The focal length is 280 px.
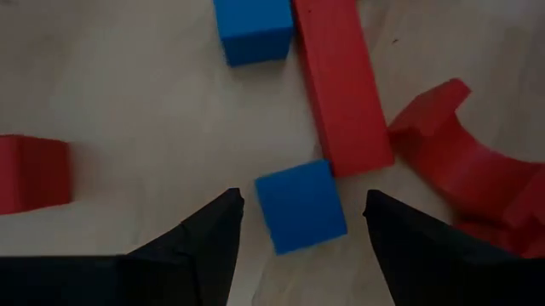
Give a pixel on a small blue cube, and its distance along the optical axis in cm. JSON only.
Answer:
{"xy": [301, 206], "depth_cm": 11.2}

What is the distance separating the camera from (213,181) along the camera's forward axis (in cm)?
13.5

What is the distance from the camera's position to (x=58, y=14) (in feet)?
0.444

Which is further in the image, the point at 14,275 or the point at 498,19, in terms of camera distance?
the point at 498,19

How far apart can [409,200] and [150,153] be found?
132 mm

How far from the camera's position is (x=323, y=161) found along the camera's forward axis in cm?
11.1

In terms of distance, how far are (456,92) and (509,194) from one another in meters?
0.050

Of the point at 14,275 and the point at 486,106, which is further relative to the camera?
the point at 486,106

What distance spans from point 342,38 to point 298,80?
28 millimetres

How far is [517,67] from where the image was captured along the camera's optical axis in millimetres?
148

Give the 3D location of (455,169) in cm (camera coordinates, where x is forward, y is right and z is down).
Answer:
(12.9, 8.5, 0.7)

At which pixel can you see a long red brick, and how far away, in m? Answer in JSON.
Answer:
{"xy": [341, 85], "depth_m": 0.126}

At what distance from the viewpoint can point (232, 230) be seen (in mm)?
89

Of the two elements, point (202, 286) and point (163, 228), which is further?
point (163, 228)

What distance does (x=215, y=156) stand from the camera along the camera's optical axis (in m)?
0.136

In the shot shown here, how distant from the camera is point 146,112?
0.444ft

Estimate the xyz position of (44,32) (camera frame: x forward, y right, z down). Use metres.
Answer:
(0.135, -0.113, -0.060)

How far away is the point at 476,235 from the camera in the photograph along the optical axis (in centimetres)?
12.4

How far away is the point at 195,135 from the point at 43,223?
3.24 inches
